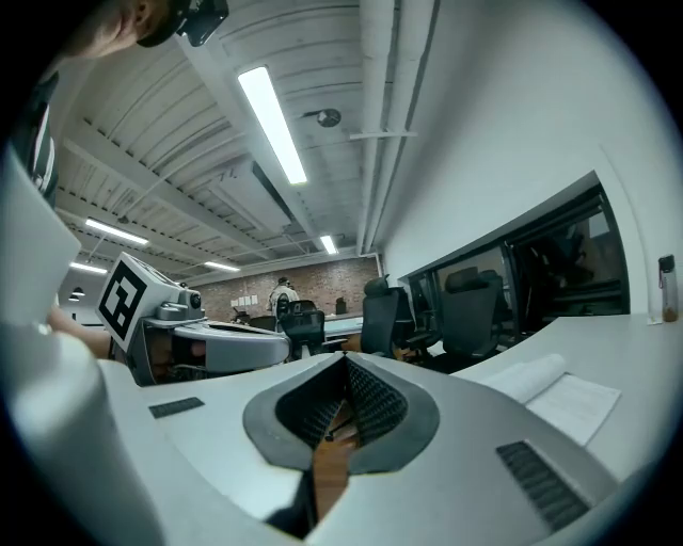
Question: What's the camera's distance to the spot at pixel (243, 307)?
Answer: Depth: 389 cm.

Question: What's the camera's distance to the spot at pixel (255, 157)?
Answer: Depth: 138 cm.

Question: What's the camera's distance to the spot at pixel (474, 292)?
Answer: Depth: 102 cm.

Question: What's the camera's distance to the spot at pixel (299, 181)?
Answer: Depth: 153 cm.

